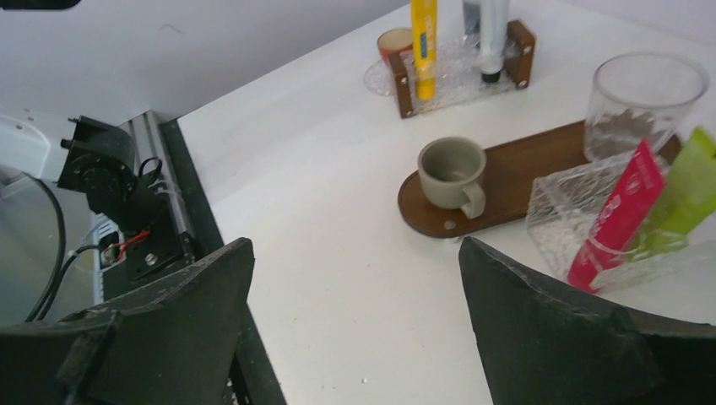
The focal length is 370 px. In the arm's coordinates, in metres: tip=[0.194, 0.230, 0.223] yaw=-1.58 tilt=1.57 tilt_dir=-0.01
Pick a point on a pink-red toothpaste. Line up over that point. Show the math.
Pink-red toothpaste: pixel (640, 185)
Spot straight below the gripper: (417, 375)
Gap right in the picture ≈ 0.168 m
Gap up in the picture ≈ 0.076 m
Picture right, in the arm's axes = (cos(yaw), sin(yaw)) = (cos(-1.58), sin(-1.58)) = (-0.009, -1.000)
Picture up, in the arm's axes = (-sin(yaw), cos(yaw)) = (1.000, -0.009)
Move = gap right × picture right + gap up × picture up = 0.168 × (-0.009, -1.000) + 0.076 × (1.000, -0.009) = (0.074, -0.169) m
New position = tip + move = (0.194, 0.230) + (0.074, -0.169) = (0.268, 0.061) m
Length of the move = √(0.074² + (-0.169)²) = 0.184 m
Lined up before moving (within 0.02 m)? 0.184 ≥ 0.02, so no
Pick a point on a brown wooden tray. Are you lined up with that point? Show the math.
Brown wooden tray: pixel (543, 153)
Spot straight below the gripper: (417, 375)
Gap right in the picture ≈ 0.168 m
Gap up in the picture ≈ 0.219 m
Picture right, in the arm's axes = (cos(yaw), sin(yaw)) = (cos(-1.58), sin(-1.58)) = (-0.009, -1.000)
Picture up, in the arm's axes = (-sin(yaw), cos(yaw)) = (1.000, -0.009)
Move = gap right × picture right + gap up × picture up = 0.168 × (-0.009, -1.000) + 0.219 × (1.000, -0.009) = (0.217, -0.170) m
New position = tip + move = (0.194, 0.230) + (0.217, -0.170) = (0.411, 0.060) m
Length of the move = √(0.217² + (-0.170)²) = 0.276 m
Lined up (within 0.02 m)? 0.276 ≥ 0.02, so no
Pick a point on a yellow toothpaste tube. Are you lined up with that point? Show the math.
Yellow toothpaste tube: pixel (425, 63)
Spot straight below the gripper: (417, 375)
Gap right in the picture ≈ 0.058 m
Gap up in the picture ≈ 0.377 m
Picture right, in the arm's axes = (cos(yaw), sin(yaw)) = (cos(-1.58), sin(-1.58)) = (-0.009, -1.000)
Picture up, in the arm's axes = (-sin(yaw), cos(yaw)) = (1.000, -0.009)
Move = gap right × picture right + gap up × picture up = 0.058 × (-0.009, -1.000) + 0.377 × (1.000, -0.009) = (0.376, -0.061) m
New position = tip + move = (0.194, 0.230) + (0.376, -0.061) = (0.570, 0.169) m
Length of the move = √(0.376² + (-0.061)²) = 0.381 m
Lined up (within 0.02 m)? 0.381 ≥ 0.02, so no
